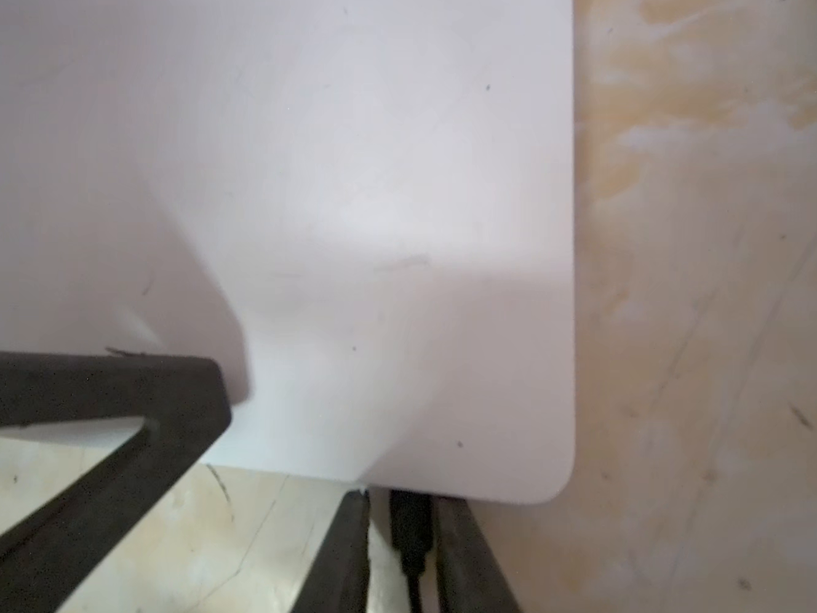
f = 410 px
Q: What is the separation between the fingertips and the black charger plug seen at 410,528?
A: 0.1 inches
